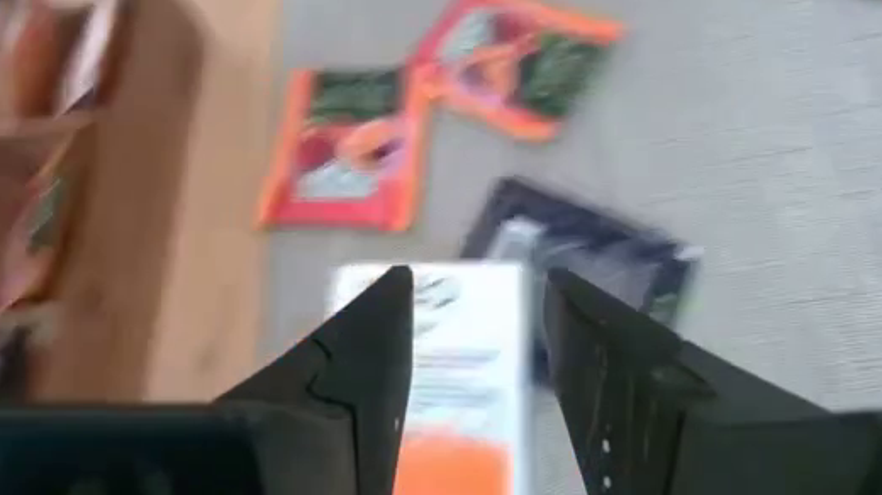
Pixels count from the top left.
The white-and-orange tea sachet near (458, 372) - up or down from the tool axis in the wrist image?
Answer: down
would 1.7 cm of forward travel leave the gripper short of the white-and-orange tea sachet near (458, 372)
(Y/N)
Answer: Y
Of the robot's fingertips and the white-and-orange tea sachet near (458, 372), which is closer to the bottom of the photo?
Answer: the white-and-orange tea sachet near (458, 372)
